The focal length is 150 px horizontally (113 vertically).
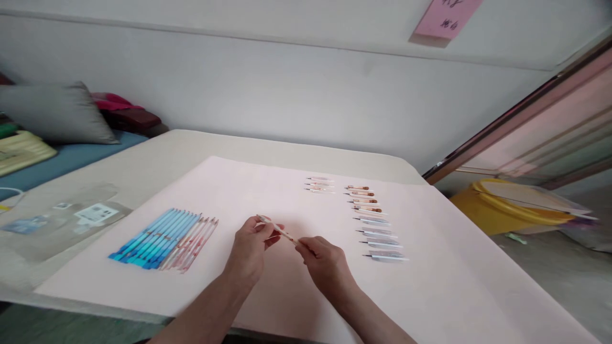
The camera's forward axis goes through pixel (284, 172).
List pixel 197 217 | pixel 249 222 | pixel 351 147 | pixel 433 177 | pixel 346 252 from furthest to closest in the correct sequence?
pixel 433 177
pixel 351 147
pixel 197 217
pixel 346 252
pixel 249 222

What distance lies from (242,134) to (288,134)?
9.83 inches

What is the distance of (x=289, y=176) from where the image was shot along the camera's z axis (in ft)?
1.894

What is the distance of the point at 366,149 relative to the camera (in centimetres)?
77.4

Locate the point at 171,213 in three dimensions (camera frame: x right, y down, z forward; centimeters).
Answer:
(-29.8, 14.3, 40.0)

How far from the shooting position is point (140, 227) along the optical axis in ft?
1.175

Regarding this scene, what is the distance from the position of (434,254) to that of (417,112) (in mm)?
733

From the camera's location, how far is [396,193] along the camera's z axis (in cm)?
54.4

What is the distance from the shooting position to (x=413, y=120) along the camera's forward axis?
691 mm

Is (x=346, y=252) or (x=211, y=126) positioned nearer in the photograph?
(x=346, y=252)

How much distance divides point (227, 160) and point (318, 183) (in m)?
0.389

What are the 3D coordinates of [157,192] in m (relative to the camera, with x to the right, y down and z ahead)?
(-0.380, 0.081, 0.454)

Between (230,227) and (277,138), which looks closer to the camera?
(230,227)

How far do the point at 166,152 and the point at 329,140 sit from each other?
734 mm

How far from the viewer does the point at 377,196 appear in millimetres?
526

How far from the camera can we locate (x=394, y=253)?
363mm

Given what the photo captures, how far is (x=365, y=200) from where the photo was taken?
0.504 meters

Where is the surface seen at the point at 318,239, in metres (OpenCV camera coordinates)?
(0.065, 0.168, 0.282)

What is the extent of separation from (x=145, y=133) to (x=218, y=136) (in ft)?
1.209

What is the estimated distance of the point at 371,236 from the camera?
1.303 ft

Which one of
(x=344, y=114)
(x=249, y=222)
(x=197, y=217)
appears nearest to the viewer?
(x=249, y=222)

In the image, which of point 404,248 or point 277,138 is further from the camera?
point 277,138

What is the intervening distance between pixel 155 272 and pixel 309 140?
2.587ft
